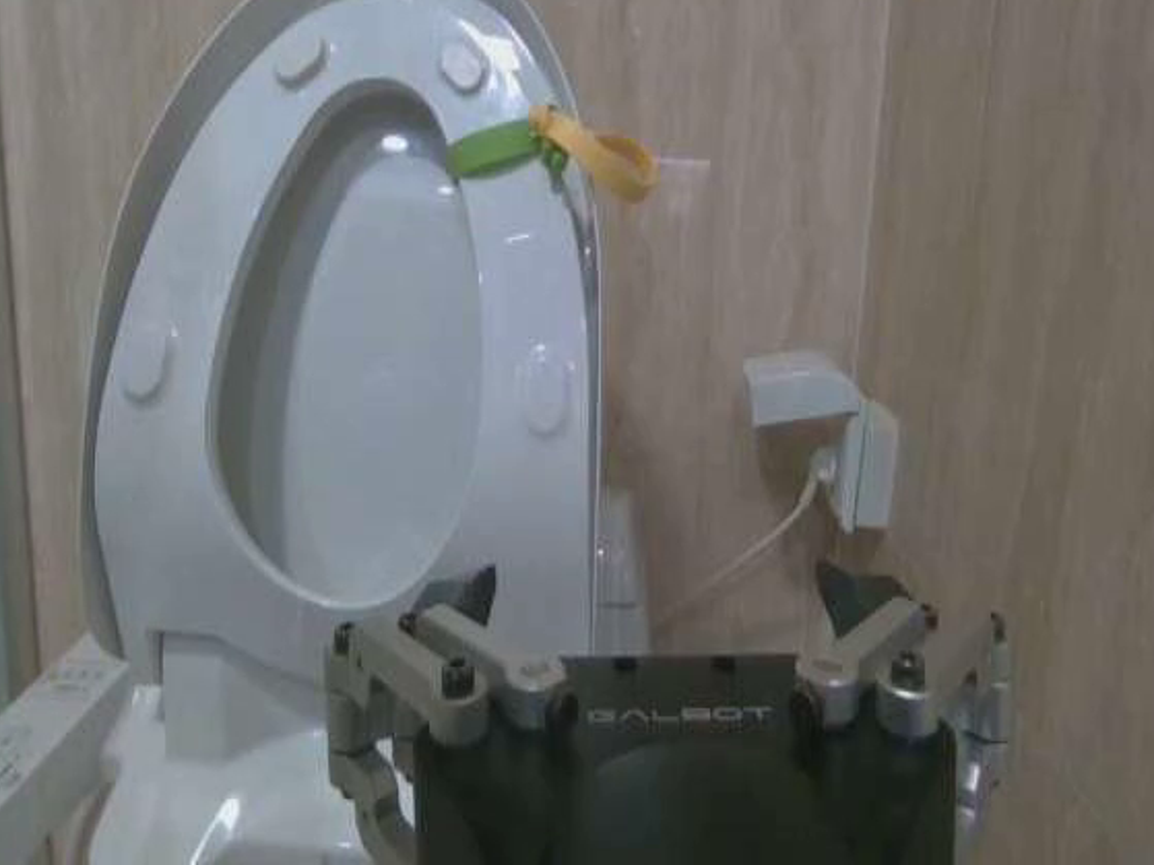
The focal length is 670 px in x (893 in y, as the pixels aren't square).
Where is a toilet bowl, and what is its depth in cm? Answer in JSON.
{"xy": [345, 409], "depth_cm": 55.4}
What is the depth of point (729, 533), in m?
0.857
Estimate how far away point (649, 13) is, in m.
0.776
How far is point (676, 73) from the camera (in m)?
0.787
